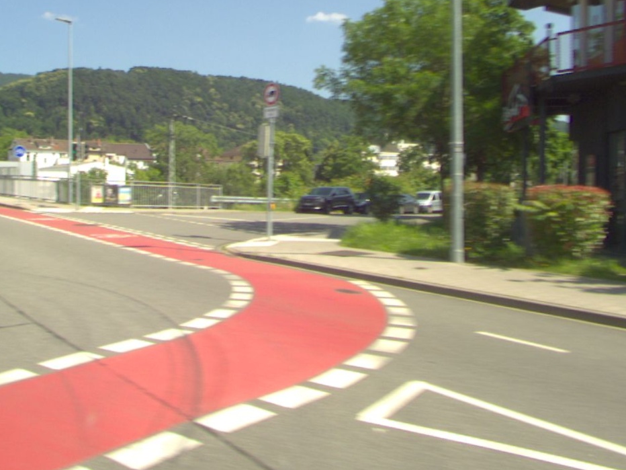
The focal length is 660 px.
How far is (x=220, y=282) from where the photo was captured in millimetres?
10349

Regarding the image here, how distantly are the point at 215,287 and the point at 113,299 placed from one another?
1943 mm

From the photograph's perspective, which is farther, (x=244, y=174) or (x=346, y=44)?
(x=244, y=174)

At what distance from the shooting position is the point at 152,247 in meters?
15.5

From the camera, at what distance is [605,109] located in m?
17.9

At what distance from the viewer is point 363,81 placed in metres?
23.8

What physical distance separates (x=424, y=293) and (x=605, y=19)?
443 inches

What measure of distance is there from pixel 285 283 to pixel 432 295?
219 centimetres

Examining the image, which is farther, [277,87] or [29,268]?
[277,87]

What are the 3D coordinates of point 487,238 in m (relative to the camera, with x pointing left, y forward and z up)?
(-3.23, 13.44, -0.03)

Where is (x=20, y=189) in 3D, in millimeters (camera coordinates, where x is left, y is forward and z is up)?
(17831, 37921, 2595)

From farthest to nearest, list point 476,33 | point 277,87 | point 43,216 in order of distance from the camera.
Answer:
point 43,216
point 476,33
point 277,87

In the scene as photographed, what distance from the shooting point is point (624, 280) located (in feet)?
38.0

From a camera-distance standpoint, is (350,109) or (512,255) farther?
(350,109)

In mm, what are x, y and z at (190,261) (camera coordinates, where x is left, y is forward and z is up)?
(2439, 13014, -522)

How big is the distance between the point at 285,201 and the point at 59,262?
30.1 m

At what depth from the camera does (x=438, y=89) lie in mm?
19661

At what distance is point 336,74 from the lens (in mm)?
22385

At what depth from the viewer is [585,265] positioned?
40.3 feet

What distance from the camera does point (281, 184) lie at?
43.6 metres

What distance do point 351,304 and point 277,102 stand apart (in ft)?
32.2

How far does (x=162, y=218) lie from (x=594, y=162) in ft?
51.9

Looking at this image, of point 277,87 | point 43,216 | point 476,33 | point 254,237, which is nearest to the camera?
point 277,87
